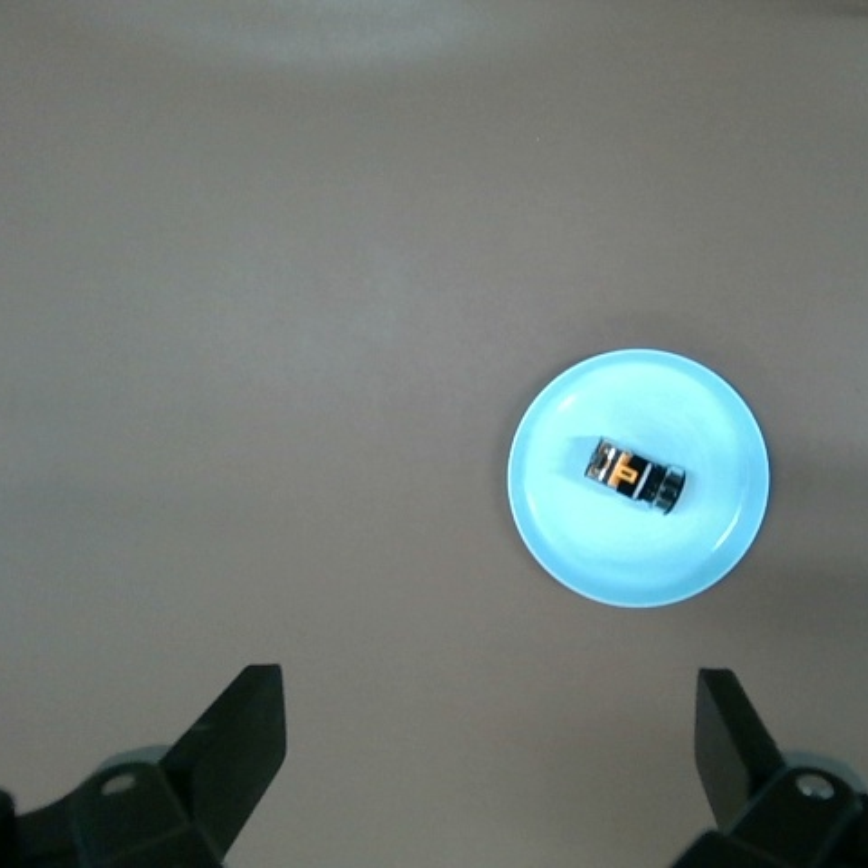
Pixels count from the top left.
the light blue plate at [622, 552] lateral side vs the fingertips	right
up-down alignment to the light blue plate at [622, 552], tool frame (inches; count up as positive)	-2.0
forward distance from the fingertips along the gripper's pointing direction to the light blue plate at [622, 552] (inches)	13.9
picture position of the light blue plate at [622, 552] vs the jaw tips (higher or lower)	higher
